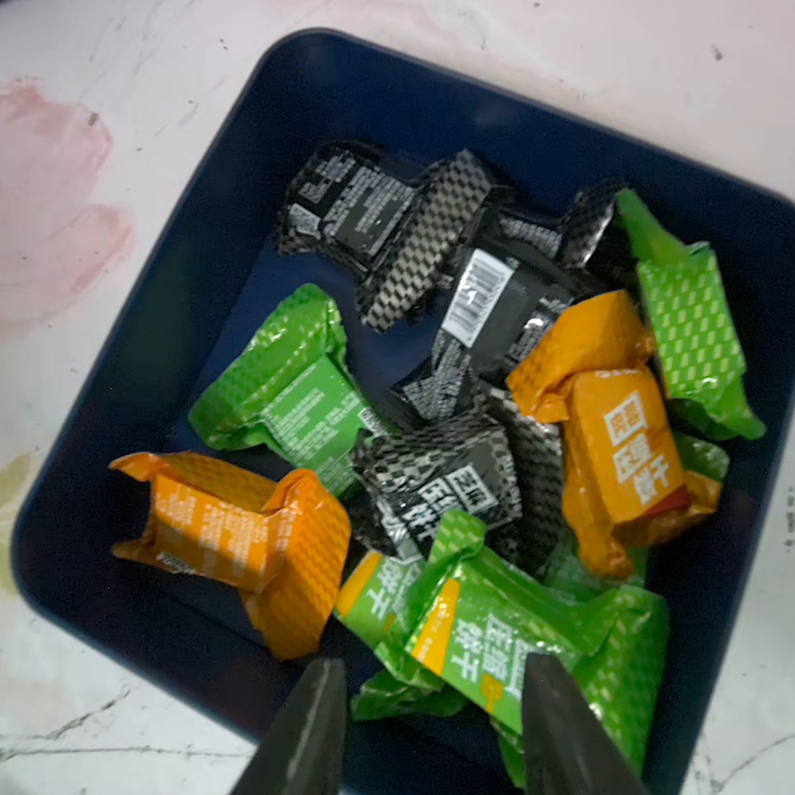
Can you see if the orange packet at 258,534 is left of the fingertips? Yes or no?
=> Yes.
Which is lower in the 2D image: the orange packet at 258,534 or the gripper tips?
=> The gripper tips.
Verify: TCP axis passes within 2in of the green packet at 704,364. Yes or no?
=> No.
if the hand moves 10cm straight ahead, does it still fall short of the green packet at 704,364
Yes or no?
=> No.
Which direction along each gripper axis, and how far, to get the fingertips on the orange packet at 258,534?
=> 2.1in to the left, 1.0in down and 2.6in forward.
